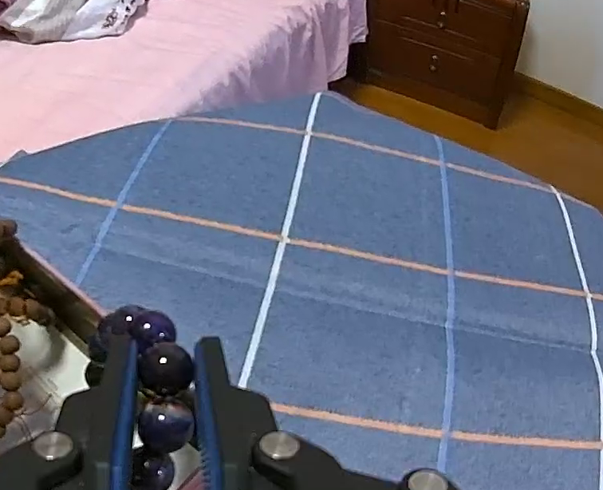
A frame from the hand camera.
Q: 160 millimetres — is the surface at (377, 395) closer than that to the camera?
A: no
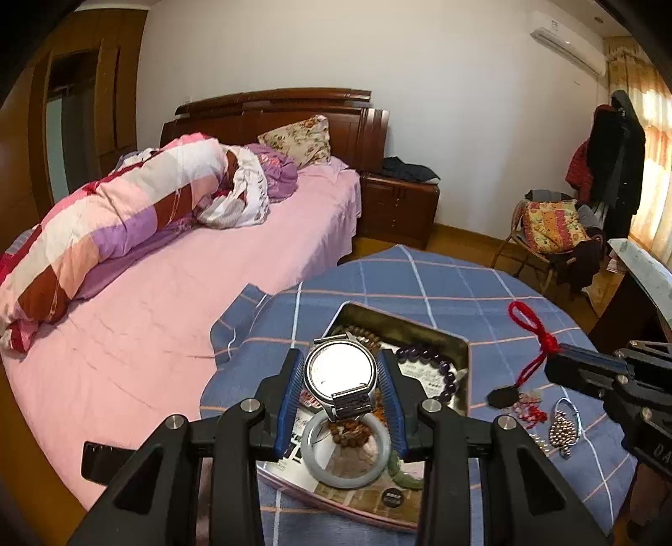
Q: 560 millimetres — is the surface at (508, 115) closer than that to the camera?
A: no
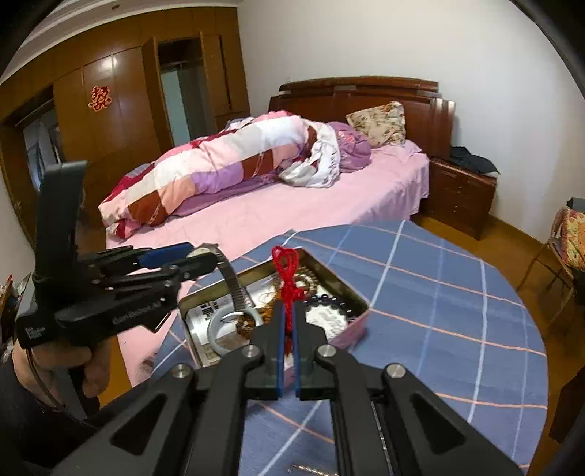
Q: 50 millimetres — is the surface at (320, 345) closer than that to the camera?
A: no
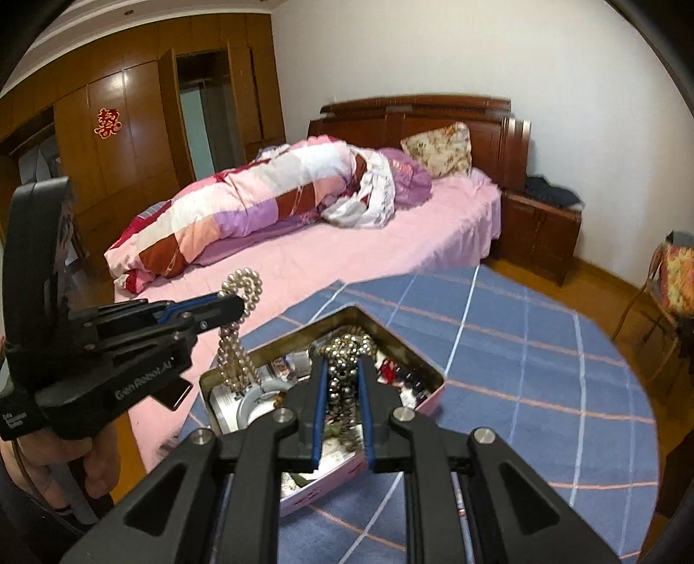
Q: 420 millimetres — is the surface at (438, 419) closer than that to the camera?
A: yes
